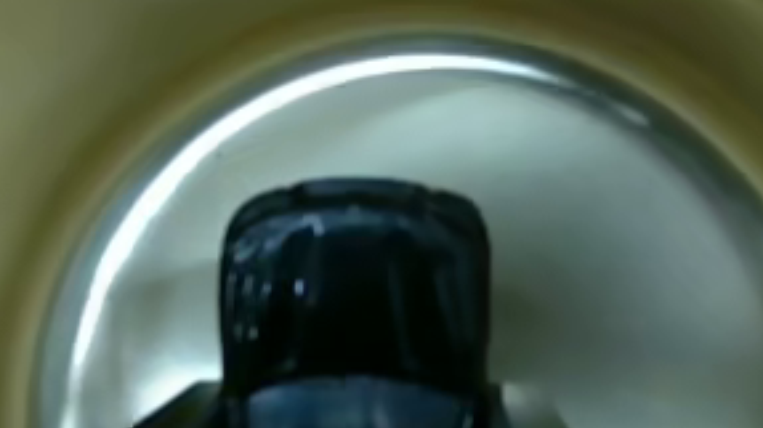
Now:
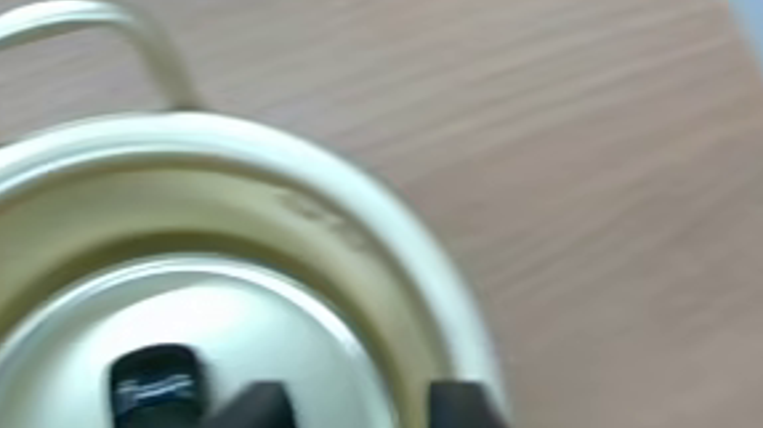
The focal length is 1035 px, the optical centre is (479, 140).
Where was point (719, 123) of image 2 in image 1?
out of view
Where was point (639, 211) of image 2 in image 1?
out of view
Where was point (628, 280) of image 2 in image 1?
out of view
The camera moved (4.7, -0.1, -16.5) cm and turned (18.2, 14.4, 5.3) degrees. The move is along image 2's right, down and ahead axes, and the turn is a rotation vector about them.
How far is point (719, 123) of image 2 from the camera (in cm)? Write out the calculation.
Match in image 1: out of view, so can't triangulate
Depth by eye ≈ 35.5 cm
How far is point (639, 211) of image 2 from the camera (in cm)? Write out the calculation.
Match in image 1: out of view, so can't triangulate
Depth by eye ≈ 34.1 cm
